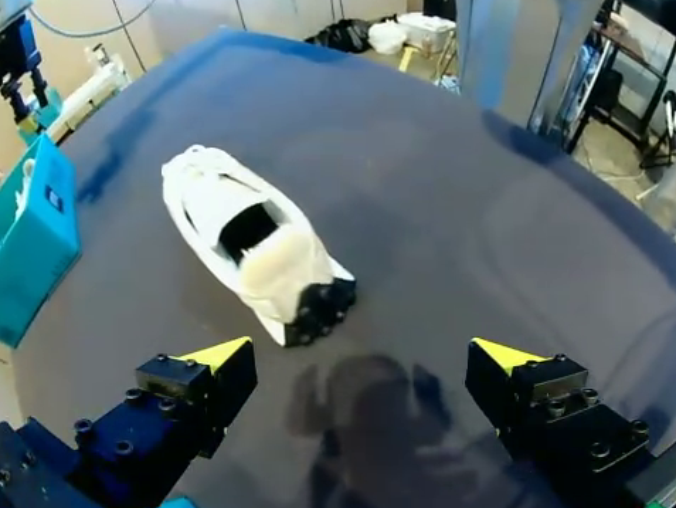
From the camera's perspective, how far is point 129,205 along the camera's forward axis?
0.40 metres

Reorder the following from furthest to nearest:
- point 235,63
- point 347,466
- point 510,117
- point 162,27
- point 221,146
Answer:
point 162,27 → point 510,117 → point 235,63 → point 221,146 → point 347,466

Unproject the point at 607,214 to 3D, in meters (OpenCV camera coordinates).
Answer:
(0.355, -0.043, 0.276)

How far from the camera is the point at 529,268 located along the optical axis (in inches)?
10.51

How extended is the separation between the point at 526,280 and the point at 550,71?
611 millimetres

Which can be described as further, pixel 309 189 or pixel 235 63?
pixel 235 63

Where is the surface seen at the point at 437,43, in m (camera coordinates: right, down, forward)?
(0.734, -1.604, 1.786)

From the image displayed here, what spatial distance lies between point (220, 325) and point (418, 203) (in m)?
0.25

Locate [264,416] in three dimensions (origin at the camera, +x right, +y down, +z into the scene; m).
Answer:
(-0.069, 0.148, 0.240)

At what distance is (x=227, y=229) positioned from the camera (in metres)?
0.25

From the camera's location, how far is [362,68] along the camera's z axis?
487 mm

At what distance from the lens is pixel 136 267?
0.34m

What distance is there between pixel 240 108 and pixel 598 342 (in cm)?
62.7

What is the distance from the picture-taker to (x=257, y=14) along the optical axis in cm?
165.9

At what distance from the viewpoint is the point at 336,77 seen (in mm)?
479

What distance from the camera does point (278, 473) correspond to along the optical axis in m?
0.21

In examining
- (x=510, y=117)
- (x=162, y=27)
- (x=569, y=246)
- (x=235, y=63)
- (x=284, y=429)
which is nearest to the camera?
(x=284, y=429)

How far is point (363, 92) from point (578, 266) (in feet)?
1.34

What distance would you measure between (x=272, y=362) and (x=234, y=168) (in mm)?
188

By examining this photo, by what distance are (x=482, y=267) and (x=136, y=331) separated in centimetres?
39.7

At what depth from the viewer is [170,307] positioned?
304 mm

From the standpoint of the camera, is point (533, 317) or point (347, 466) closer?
point (347, 466)

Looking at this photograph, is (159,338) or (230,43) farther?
(230,43)
